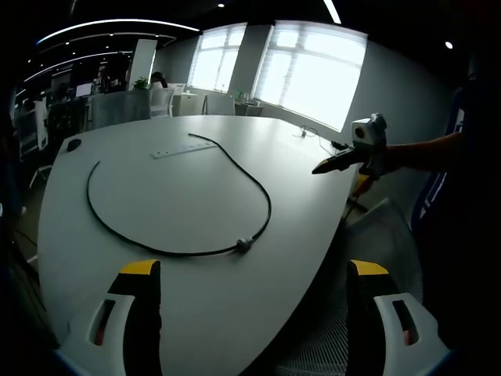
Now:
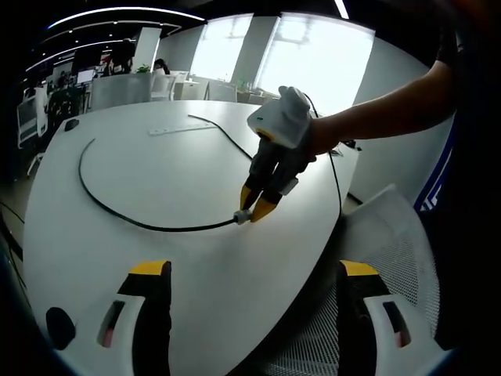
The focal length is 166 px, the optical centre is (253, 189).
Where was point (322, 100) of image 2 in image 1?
[318, 110]
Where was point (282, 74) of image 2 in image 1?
[278, 84]
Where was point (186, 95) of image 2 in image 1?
[185, 108]
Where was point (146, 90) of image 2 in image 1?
[145, 106]
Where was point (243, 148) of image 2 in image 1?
[243, 167]
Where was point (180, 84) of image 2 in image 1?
[178, 97]
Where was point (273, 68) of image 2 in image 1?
[269, 78]
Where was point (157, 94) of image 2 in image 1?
[156, 108]
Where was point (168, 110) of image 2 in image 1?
[169, 129]
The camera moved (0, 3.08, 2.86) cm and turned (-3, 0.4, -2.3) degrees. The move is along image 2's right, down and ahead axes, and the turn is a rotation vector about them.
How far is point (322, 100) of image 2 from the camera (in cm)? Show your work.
Match in image 1: (318, 110)
Lens distortion: too large to triangulate
Depth ≈ 211.0 cm
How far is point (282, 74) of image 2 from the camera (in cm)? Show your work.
Match in image 1: (278, 84)
Lens distortion: too large to triangulate
Depth ≈ 233.6 cm
